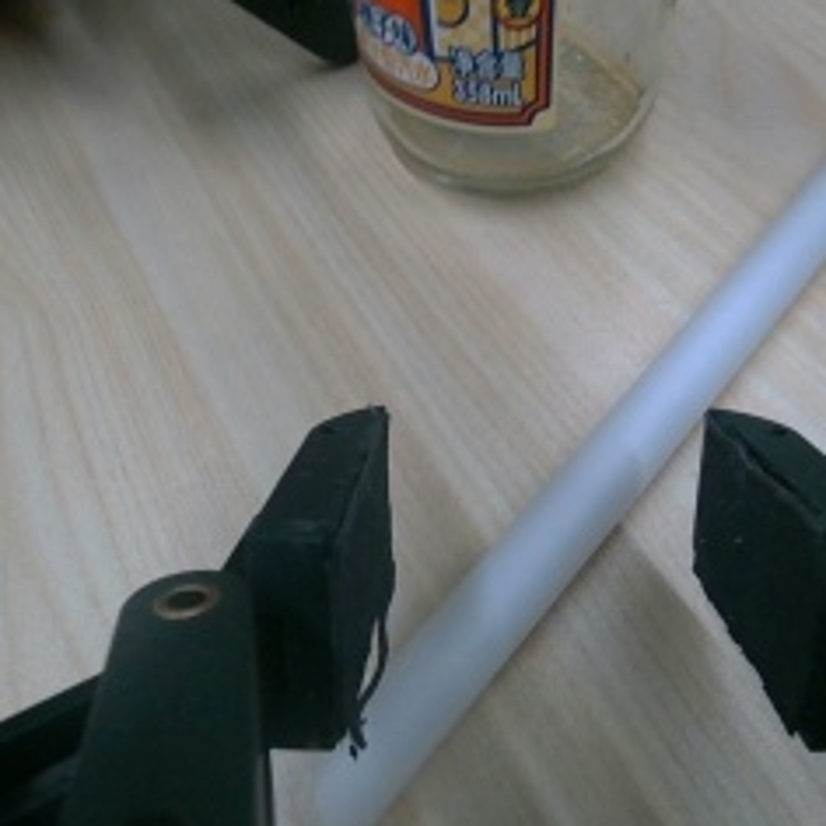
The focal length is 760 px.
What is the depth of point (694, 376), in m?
0.129
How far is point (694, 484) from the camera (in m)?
0.124
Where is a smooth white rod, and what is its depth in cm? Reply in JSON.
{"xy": [449, 659], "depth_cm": 11.1}
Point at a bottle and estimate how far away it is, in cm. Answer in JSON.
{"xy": [512, 82], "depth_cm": 13.2}
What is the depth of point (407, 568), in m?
0.119
